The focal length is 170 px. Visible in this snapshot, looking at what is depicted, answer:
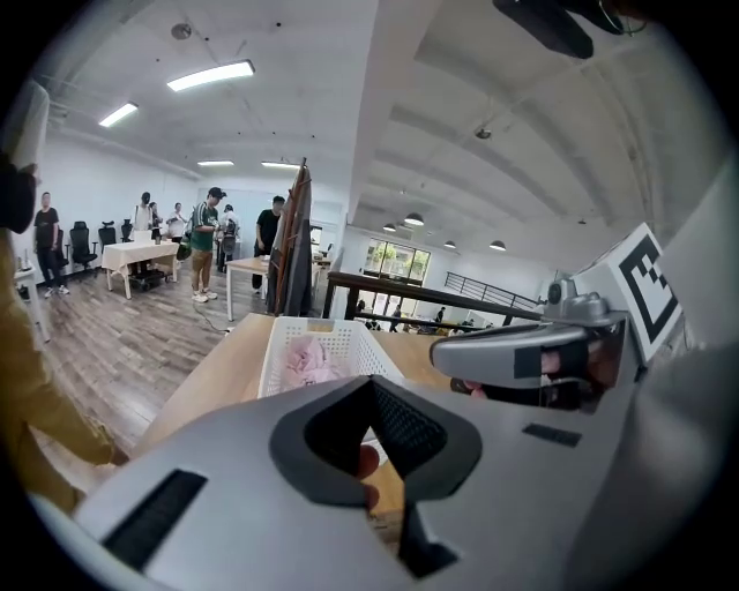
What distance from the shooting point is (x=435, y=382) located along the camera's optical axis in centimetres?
62.7

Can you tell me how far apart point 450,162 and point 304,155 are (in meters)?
3.699

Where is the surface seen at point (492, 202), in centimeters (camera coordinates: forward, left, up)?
(422.5, -371.0, 267.6)

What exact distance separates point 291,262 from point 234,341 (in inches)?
28.19

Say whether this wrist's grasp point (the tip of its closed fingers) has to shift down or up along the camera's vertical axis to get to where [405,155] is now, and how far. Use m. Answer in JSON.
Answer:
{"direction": "up", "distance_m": 3.220}

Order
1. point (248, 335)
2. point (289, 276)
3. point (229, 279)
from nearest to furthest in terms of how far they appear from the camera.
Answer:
1. point (248, 335)
2. point (289, 276)
3. point (229, 279)

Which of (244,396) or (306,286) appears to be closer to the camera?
(244,396)

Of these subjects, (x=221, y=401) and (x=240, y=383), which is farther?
(x=240, y=383)

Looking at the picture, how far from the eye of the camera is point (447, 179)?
3.927 meters

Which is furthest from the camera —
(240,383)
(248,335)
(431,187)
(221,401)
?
(431,187)

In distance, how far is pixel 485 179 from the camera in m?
3.364

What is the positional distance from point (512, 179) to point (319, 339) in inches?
199.54

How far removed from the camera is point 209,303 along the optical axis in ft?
6.843

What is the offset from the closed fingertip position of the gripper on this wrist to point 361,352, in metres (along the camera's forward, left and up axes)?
(0.378, 0.026, -0.123)

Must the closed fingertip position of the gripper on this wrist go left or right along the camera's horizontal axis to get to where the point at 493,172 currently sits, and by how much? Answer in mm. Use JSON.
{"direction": "right", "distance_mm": 2853}

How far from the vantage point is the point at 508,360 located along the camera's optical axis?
8.6cm

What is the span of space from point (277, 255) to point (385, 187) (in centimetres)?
529.3

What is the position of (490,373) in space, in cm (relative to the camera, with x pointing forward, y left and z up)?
(9.4, -7.9, -5.3)

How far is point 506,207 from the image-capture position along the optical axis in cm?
414.6

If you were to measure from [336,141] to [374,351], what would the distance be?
15.317 ft

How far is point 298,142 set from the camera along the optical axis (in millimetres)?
3303

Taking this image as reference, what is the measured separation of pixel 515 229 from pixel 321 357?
23.402 ft

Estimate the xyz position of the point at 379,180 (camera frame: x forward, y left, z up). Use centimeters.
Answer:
(479.1, -33.6, 340.8)

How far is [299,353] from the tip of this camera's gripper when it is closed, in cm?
40.6

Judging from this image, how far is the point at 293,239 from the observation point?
112.5cm

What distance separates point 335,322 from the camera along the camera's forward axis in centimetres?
50.5

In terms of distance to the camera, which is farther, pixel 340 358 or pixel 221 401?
pixel 340 358
